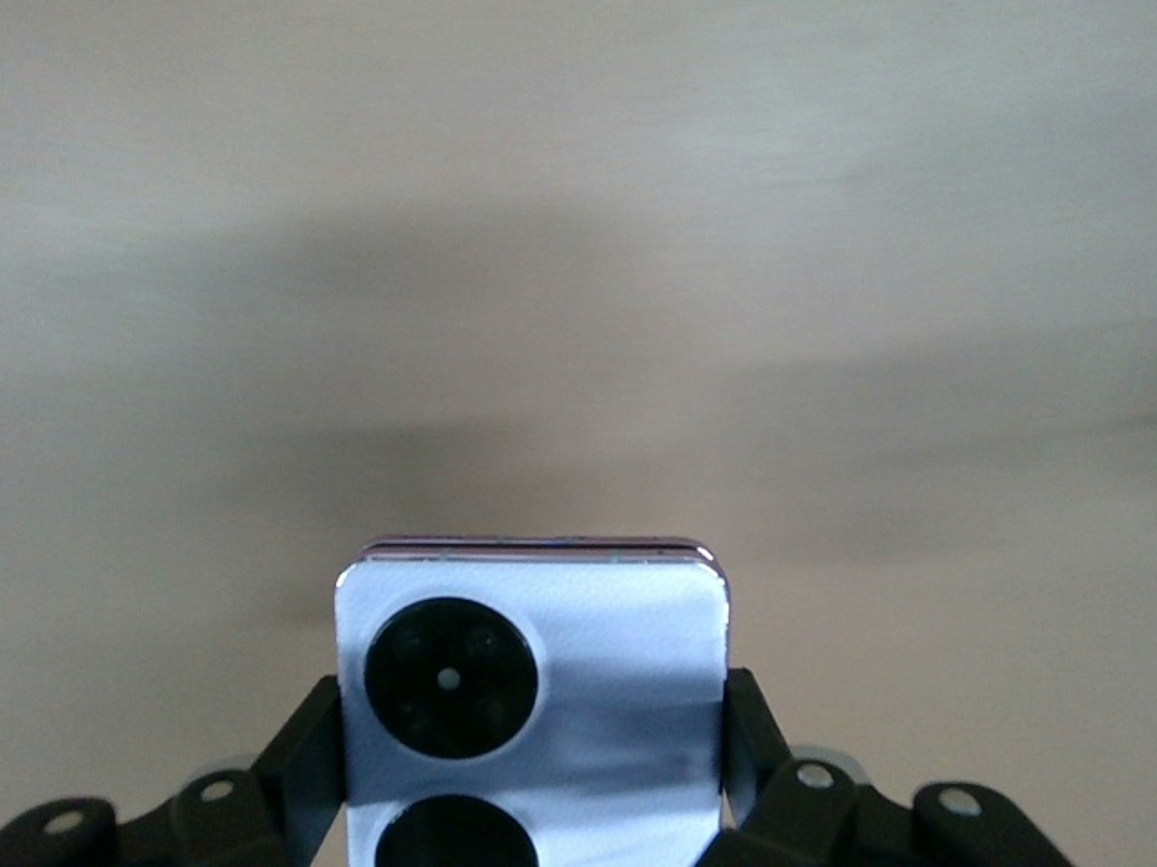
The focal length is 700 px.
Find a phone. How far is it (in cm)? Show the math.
Location: (532, 681)
Endpoints: (342, 702), (722, 702)
Size in pixels = 722 - 342 = 380 px
Actual size ≈ 7.5 cm
Depth = focal length * actual size / size in pixels = 700 * 7.5 / 380 = 13.8 cm
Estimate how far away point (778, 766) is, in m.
0.114
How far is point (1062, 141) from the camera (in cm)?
25.4
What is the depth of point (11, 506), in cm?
30.2
